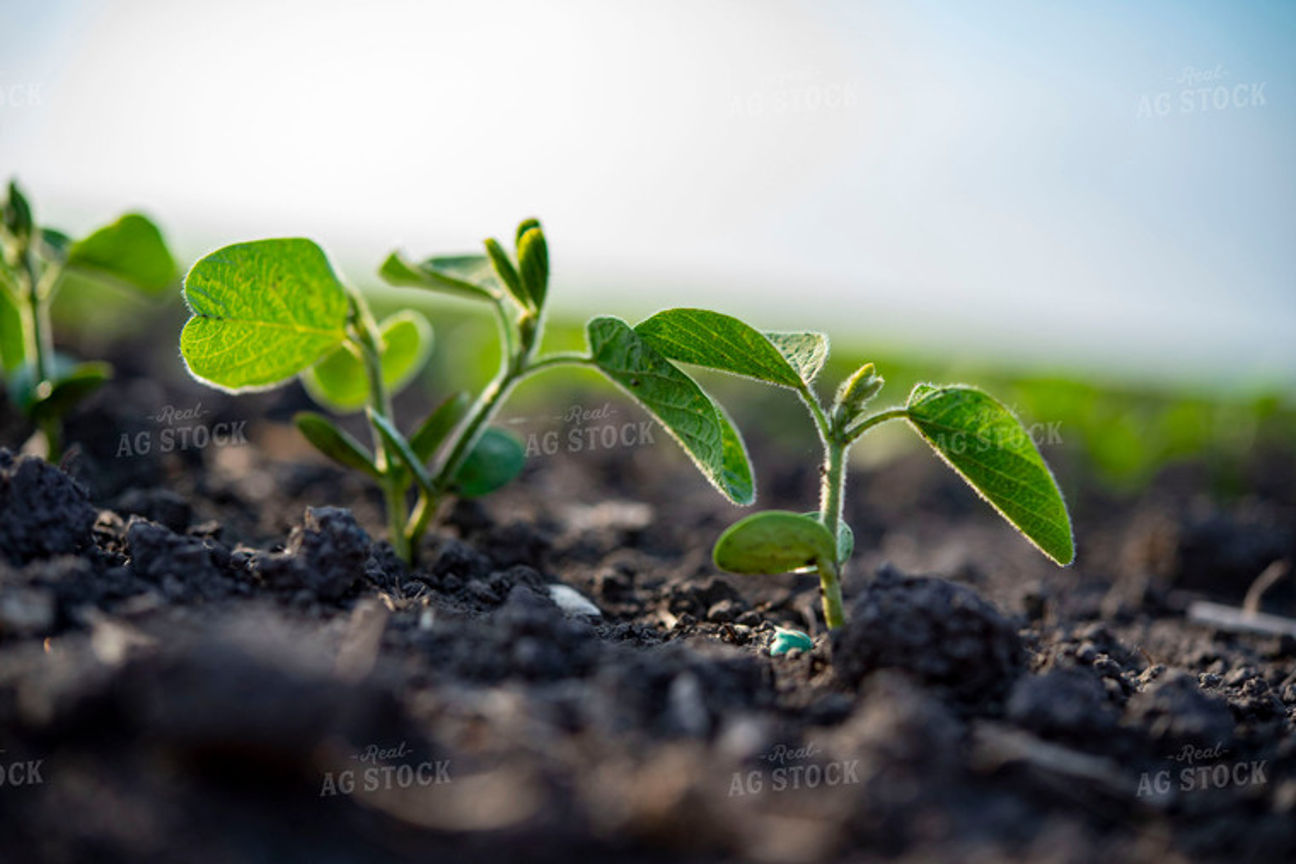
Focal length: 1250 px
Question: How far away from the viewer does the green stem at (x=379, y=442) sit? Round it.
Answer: 22cm.

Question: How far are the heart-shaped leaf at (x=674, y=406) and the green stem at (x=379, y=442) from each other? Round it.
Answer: 6cm.

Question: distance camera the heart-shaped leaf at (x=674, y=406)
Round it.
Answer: 20cm.

